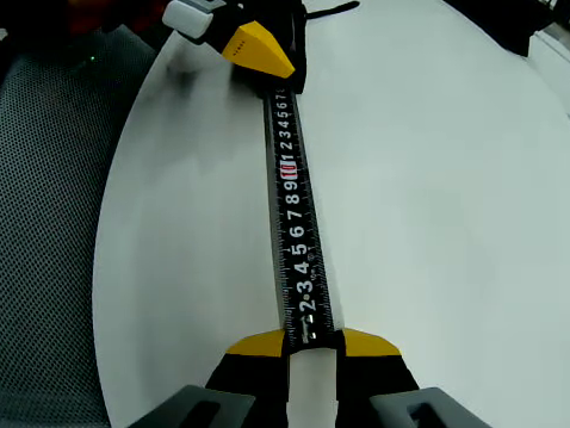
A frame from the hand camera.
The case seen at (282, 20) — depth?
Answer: Around 6.0 inches
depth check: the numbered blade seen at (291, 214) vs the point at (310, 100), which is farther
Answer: The point at (310, 100)
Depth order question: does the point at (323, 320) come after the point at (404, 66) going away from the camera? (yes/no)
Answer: No
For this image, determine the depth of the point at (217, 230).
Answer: Around 6.1 inches
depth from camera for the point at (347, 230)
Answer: Around 5.7 inches
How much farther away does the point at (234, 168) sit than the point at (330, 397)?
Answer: Around 2.2 inches
